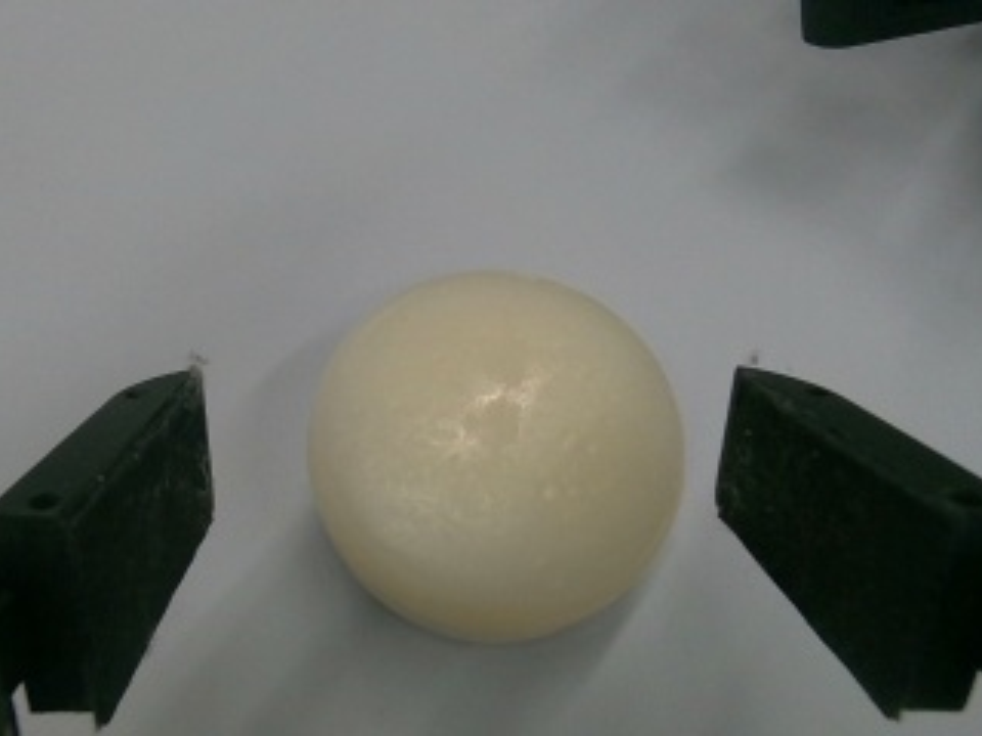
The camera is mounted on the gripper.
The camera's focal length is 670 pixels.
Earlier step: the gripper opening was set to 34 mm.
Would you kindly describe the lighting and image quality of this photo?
Dim lighting, slightly soft focus
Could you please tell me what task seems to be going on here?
Getting ready to grasp an object
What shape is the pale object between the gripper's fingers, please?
Round, like a ball
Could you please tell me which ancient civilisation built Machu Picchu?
Machu Picchu was built by the Inca.
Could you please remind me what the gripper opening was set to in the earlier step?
The gripper opening was set to 34 mm.
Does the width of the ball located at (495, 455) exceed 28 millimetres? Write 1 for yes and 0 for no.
1
